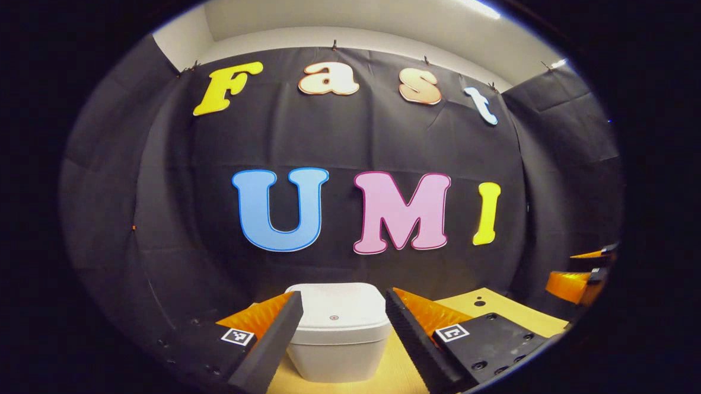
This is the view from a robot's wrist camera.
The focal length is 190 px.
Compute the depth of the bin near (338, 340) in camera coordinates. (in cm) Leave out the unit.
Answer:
21
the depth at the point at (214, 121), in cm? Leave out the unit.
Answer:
55
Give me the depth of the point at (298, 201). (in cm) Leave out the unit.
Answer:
60
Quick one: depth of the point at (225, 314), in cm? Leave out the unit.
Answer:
56
